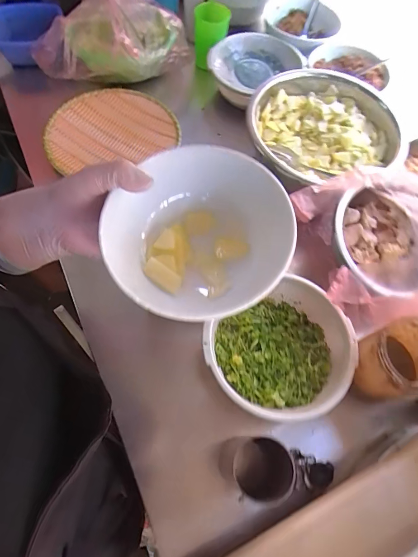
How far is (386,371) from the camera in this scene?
0.399 metres

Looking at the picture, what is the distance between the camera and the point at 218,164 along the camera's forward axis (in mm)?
300

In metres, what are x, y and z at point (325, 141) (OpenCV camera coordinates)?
(0.227, -0.266, 0.665)

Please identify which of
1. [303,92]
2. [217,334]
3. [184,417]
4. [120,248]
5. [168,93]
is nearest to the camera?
[120,248]

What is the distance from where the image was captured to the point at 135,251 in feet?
0.932

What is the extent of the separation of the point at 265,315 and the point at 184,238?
9.46 inches

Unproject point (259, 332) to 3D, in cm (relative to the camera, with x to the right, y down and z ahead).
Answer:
(7.3, 7.8, 49.2)

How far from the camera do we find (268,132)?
66.5 cm

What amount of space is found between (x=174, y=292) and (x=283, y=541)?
0.996ft

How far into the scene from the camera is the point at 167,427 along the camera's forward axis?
617 millimetres

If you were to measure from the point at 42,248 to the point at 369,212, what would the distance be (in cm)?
49.8

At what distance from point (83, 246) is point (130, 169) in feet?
0.299

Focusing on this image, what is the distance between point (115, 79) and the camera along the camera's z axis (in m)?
0.669

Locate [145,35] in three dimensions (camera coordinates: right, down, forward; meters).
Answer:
(-0.113, -0.436, 0.616)

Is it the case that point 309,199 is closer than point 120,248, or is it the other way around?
point 120,248

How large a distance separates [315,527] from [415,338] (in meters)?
0.261

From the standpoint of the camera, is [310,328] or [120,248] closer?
[120,248]

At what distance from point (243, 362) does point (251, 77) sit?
60.6cm

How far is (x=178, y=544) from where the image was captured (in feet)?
1.402

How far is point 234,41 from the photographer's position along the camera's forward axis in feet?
2.273

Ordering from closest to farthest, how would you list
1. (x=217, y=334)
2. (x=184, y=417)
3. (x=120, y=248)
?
(x=120, y=248)
(x=217, y=334)
(x=184, y=417)

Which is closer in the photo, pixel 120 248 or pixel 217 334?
pixel 120 248

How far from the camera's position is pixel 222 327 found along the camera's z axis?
492 mm
